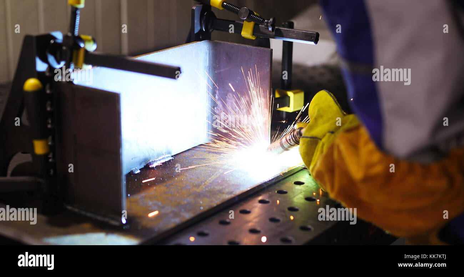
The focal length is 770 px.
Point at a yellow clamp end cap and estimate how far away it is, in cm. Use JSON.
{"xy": [293, 99], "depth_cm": 145.8}
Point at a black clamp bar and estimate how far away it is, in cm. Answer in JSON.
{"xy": [267, 34], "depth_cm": 126.2}
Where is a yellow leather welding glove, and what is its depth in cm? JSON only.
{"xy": [323, 126], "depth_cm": 110.6}
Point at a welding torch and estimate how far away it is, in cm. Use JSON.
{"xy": [287, 142], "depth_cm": 121.1}
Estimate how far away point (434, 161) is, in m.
0.88
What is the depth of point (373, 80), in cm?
87.9
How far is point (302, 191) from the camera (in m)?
1.16
